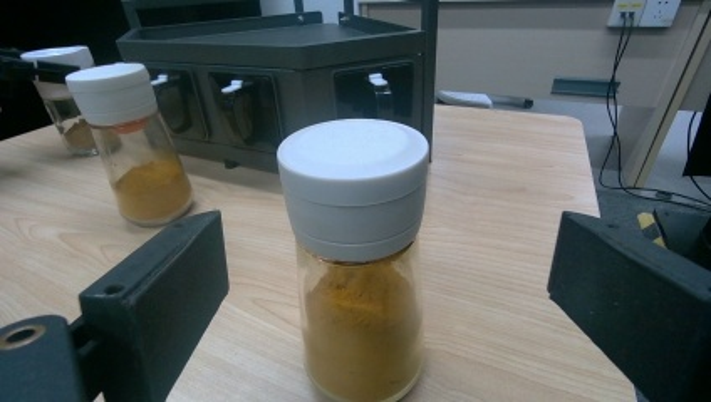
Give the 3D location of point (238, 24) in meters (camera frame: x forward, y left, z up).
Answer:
(0.562, 0.179, 0.275)

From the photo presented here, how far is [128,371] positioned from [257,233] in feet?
0.893

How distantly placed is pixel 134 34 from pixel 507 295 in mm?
532

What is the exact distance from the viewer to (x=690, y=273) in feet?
0.211

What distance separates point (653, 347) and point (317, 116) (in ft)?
1.089

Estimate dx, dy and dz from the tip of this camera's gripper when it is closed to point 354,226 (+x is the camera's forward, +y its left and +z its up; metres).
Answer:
(0.016, 0.009, -0.002)

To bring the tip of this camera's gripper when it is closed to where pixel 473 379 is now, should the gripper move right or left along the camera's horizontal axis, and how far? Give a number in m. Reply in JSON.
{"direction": "right", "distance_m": 0.058}

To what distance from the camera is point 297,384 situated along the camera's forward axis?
0.206 metres

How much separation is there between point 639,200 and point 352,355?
5.538 feet

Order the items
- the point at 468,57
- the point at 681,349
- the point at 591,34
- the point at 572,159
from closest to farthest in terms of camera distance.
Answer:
the point at 681,349 → the point at 572,159 → the point at 591,34 → the point at 468,57

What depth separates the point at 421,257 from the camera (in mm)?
295

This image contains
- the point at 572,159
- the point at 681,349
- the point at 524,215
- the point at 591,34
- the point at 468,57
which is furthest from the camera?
the point at 468,57

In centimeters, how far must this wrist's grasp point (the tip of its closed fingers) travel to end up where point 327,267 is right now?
4.4

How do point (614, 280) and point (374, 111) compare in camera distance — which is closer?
point (614, 280)

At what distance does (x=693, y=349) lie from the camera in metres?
0.062

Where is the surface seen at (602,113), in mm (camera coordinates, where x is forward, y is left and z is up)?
(1572, -1077, 384)

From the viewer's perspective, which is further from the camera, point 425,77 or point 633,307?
point 425,77

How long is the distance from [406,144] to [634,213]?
5.223 ft

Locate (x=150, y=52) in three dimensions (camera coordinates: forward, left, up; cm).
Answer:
(42.5, 24.0, 17.5)

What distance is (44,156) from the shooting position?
51.4 centimetres

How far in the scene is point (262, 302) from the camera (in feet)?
0.854

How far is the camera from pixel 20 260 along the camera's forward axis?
12.06 inches

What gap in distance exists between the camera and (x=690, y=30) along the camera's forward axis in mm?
1144

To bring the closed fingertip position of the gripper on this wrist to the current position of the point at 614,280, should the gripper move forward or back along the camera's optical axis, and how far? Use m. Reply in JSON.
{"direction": "back", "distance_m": 0.038}

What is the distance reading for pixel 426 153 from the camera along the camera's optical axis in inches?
5.26

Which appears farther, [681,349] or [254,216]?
[254,216]

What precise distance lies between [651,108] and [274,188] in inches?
59.97
